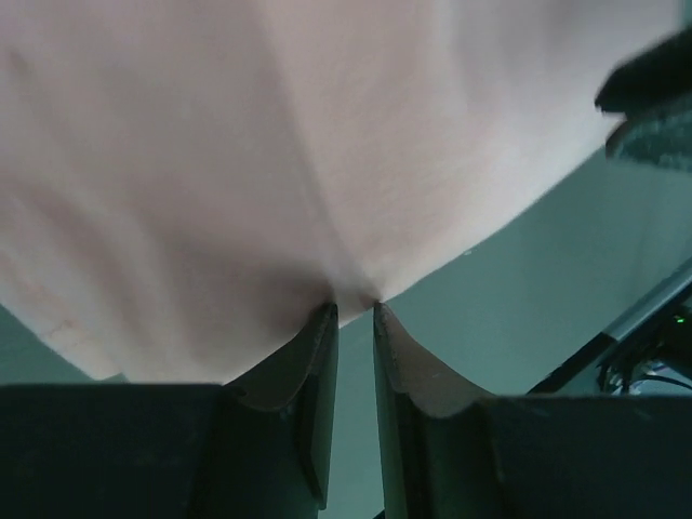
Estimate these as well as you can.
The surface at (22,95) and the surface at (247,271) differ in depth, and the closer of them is the surface at (22,95).
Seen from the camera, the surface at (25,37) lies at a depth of 8.3 centimeters.
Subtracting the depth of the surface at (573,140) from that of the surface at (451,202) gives -2.9 centimeters.
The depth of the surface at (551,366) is 34.9 centimeters.
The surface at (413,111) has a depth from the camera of 14.2 centimeters.
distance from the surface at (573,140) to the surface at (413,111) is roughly 10.5 centimeters
